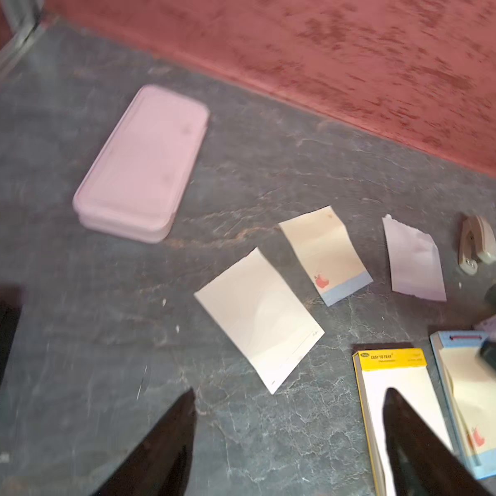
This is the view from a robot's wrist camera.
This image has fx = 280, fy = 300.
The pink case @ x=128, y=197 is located 0.27 m from the end effector's fingertips.
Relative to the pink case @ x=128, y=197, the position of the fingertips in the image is lower.
